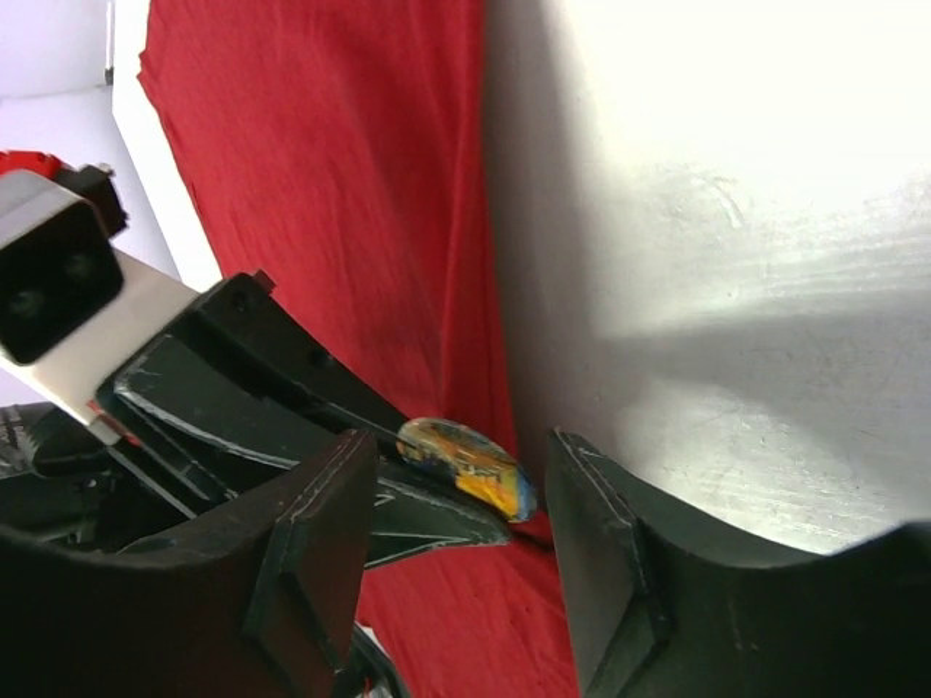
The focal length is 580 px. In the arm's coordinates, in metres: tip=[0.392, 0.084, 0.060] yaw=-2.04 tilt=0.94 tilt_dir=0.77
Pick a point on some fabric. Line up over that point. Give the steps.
Fabric: pixel (322, 117)
Where the gripper would land: (594, 346)
Error right in the image ~ -0.171 m
Error up in the image ~ 0.037 m
Image right, in the arm's axes = (cos(yaw), sin(yaw)) = (cos(-2.04), sin(-2.04)) = (-0.452, -0.892)
Image up, in the arm's axes = (-sin(yaw), cos(yaw)) = (0.892, -0.452)
Move = error right * image right + error up * image up = -0.171 * (-0.452, -0.892) + 0.037 * (0.892, -0.452) = (0.110, 0.136) m
Target = tip + move = (0.392, 0.084) + (0.110, 0.136) = (0.502, 0.220) m
Length of the move = sqrt(0.110**2 + 0.136**2) = 0.175 m
Lined up already (within 0.02 m)? 0.175 >= 0.02, so no
